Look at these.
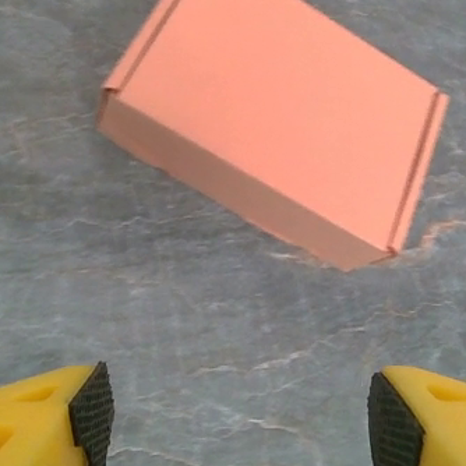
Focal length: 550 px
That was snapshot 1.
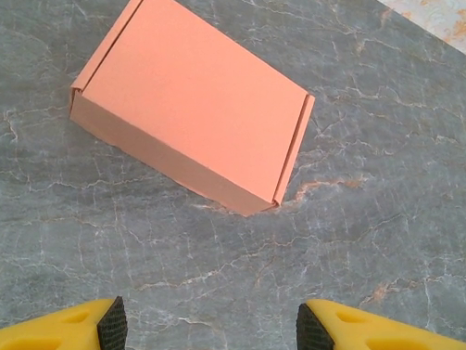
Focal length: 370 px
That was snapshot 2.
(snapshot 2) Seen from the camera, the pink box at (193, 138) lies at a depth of 24 cm.
